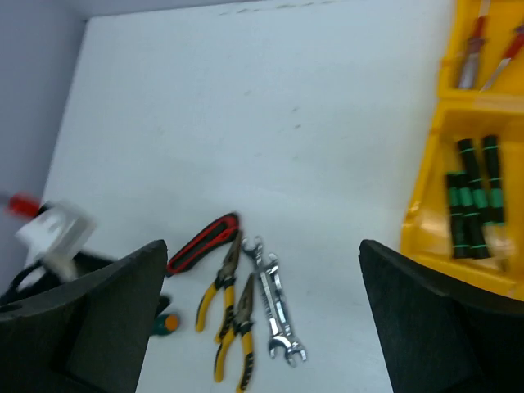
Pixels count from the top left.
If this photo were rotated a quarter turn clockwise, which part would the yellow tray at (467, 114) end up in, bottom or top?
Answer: Bottom.
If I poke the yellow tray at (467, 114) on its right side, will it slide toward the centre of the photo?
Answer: Yes.
